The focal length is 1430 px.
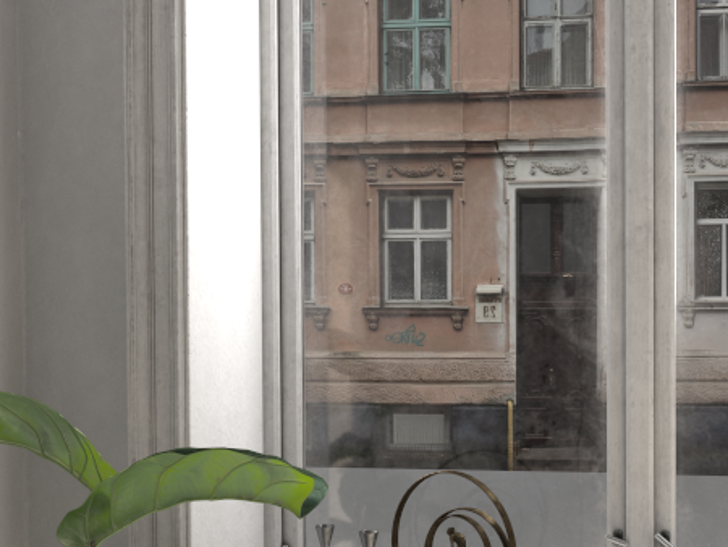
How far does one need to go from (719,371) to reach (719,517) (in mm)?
333

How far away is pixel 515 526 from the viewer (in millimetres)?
3324

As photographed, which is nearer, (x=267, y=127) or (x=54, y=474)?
(x=54, y=474)

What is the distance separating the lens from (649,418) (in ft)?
10.5

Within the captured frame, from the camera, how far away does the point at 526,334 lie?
10.9ft

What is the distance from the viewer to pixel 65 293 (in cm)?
305

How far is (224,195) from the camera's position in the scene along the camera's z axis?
3.19 meters

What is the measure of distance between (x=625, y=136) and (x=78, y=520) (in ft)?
4.86

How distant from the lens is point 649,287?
320 centimetres

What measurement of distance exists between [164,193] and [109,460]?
1.85 ft

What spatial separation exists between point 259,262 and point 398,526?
0.70 metres

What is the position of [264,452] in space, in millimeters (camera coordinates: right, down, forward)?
(-234, 424, 3431)

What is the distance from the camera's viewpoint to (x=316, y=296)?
3.44 metres

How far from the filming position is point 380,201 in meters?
3.40

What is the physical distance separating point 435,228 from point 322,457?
61 cm

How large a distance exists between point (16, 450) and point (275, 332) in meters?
0.67

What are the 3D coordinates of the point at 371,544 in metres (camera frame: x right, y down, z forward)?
(0.02, 0.60, 3.19)

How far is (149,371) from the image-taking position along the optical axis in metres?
2.99

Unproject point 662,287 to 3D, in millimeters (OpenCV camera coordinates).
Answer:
(678, 31, 3214)

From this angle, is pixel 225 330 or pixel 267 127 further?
pixel 267 127
